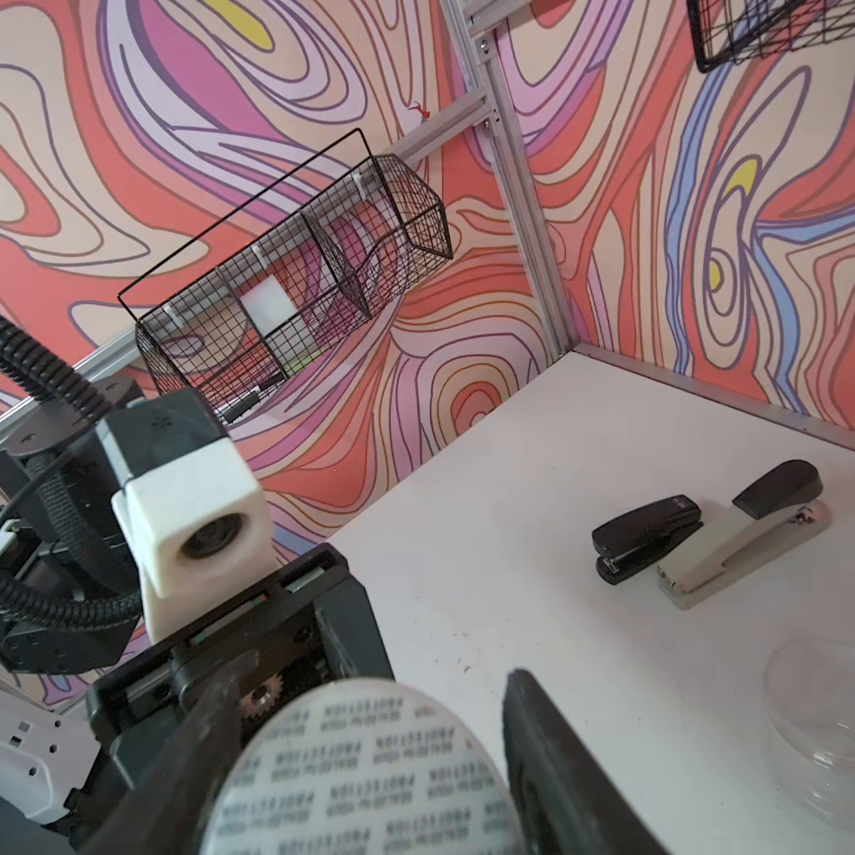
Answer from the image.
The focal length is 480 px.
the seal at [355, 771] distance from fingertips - 1.6 cm
